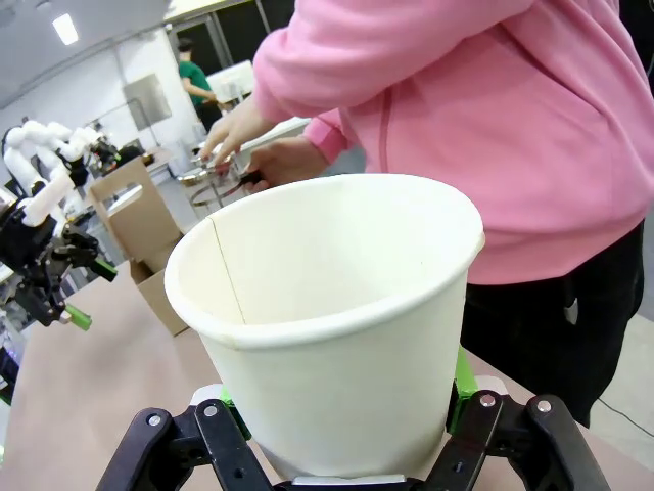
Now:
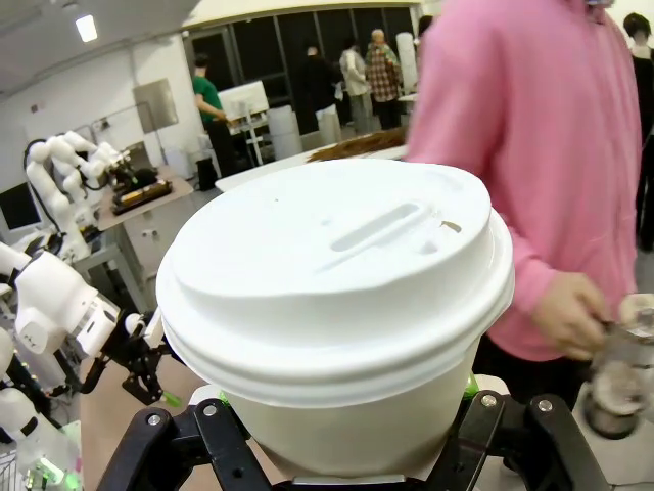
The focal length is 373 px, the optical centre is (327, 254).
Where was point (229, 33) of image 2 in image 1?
[213, 21]
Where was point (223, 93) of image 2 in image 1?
[212, 77]
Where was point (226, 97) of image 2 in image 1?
[215, 81]
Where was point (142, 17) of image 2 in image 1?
[121, 13]
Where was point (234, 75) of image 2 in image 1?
[222, 59]
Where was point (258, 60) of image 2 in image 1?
[245, 44]
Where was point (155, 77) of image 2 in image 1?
[143, 73]
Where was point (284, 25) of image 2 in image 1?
[268, 7]
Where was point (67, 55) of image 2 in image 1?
[52, 62]
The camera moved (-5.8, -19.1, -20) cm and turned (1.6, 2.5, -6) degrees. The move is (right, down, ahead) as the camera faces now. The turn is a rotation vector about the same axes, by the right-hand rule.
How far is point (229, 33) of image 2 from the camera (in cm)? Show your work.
In image 1: (213, 21)
Lens distortion: too large to triangulate
Depth ≈ 516.4 cm
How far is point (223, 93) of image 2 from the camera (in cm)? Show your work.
In image 1: (212, 77)
Lens distortion: too large to triangulate
Depth ≈ 427.6 cm
